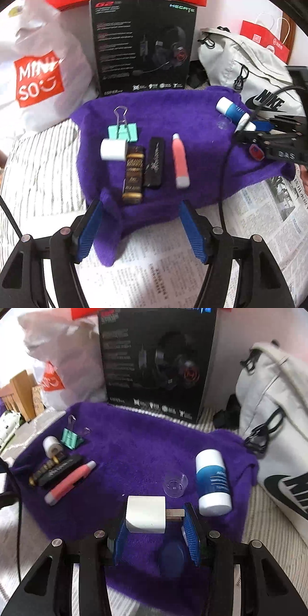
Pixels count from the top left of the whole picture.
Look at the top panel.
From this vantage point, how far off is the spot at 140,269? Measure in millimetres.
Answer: About 117 millimetres
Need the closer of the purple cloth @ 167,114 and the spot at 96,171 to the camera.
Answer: The spot at 96,171
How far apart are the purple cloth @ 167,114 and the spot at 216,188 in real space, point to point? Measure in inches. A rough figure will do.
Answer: About 6 inches
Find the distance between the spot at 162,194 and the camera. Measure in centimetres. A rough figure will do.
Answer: About 17 centimetres
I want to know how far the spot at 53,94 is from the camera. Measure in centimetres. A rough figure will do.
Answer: About 18 centimetres
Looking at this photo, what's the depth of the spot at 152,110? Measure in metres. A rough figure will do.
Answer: About 0.27 metres
